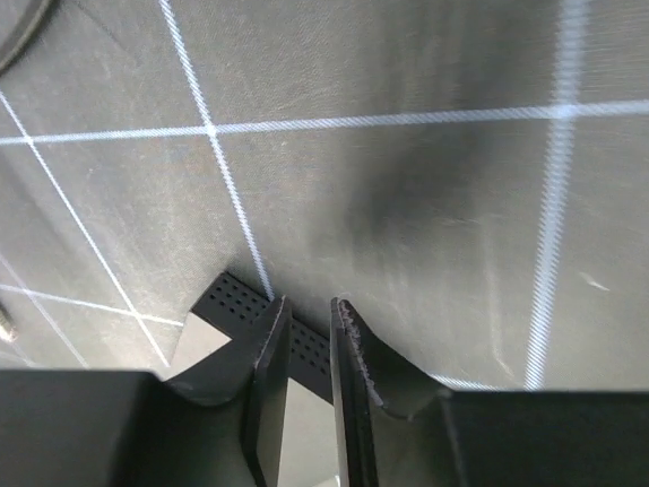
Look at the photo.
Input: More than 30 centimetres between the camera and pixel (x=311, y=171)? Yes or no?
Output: no
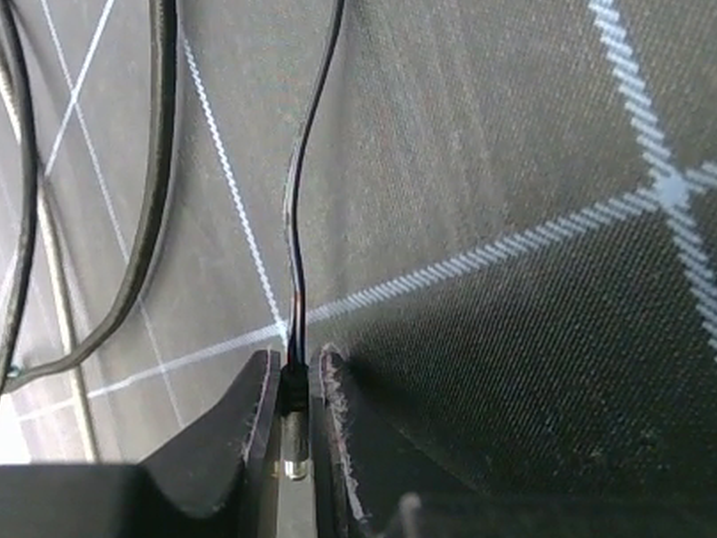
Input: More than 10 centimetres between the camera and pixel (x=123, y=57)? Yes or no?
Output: yes
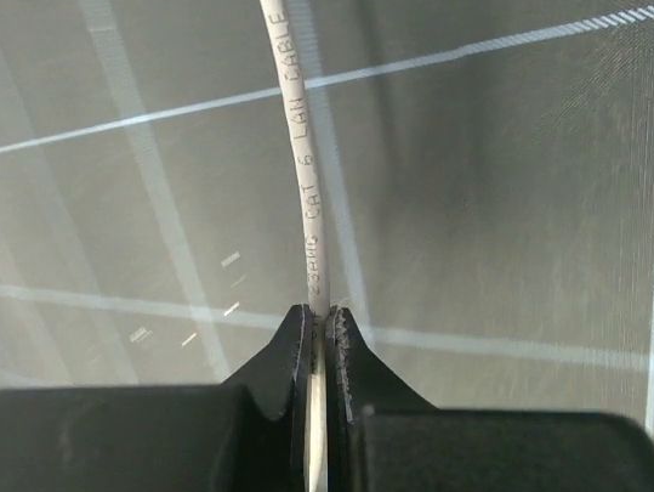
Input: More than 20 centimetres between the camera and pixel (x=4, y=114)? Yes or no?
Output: yes
